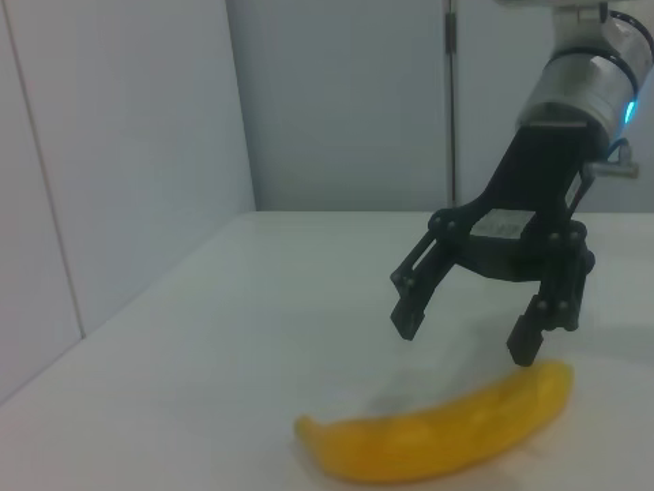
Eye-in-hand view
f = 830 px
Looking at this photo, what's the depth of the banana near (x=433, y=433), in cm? 47.3 cm
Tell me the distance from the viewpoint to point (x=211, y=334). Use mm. 670 mm
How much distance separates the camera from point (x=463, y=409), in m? 0.495 m
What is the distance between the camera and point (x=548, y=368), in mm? 534 mm
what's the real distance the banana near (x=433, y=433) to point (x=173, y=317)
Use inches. 12.2 in
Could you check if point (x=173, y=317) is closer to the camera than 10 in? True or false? false
